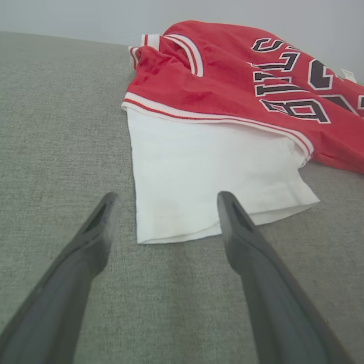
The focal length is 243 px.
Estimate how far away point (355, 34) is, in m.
0.558
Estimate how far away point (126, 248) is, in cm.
14.1
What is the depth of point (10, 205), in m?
0.144
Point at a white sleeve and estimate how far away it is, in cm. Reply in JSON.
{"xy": [206, 167], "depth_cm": 17.6}
